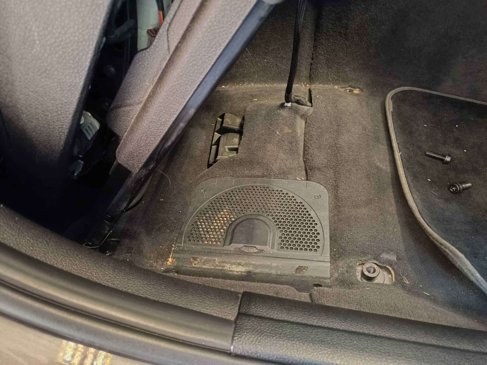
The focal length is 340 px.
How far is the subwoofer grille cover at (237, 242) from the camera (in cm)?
52.5
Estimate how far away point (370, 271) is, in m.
0.450
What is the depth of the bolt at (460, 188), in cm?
51.9
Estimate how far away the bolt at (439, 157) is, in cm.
57.2
